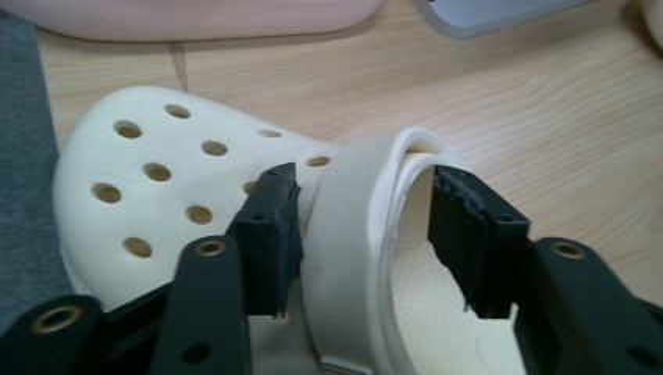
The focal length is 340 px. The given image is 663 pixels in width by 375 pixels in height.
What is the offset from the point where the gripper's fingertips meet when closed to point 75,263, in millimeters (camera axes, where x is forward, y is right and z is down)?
(3, -98, 19)

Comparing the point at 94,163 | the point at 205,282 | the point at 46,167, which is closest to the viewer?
the point at 205,282

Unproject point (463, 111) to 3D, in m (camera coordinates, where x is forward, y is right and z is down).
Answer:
(0.235, 0.091, -0.053)

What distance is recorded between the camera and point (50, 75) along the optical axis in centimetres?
19.4

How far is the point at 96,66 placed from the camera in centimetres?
20.1

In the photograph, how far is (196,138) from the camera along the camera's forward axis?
5.80 inches

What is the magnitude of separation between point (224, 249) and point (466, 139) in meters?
0.196

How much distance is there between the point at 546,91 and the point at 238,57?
227mm

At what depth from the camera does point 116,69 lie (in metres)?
0.203

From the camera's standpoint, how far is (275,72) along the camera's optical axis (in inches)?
8.70

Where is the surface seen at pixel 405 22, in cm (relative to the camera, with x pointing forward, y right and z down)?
(25.9, 5.7, -12.7)

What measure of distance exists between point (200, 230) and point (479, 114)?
0.652 ft

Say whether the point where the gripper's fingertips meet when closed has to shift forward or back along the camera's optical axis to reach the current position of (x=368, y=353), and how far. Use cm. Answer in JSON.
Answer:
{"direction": "back", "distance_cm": 2.5}

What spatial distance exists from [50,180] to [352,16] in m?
0.897

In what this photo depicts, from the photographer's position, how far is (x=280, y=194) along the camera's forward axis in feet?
0.290

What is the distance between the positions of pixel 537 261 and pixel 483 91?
208 millimetres

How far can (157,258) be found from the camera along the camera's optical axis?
117mm

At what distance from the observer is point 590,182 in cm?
22.9

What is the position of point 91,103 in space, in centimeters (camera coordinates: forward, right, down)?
(19.2, -13.7, -4.8)

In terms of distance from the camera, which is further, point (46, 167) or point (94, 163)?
point (46, 167)

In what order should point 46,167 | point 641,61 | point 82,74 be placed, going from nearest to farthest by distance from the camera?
1. point 82,74
2. point 641,61
3. point 46,167

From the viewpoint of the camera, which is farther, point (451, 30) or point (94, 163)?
point (451, 30)

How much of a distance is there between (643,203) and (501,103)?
116mm

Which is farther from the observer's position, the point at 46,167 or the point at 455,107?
the point at 46,167

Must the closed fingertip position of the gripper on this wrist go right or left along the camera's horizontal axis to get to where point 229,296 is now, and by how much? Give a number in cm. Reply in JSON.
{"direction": "left", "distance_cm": 2.7}

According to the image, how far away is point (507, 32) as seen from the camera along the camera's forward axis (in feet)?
0.900

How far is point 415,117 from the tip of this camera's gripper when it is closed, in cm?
13.2
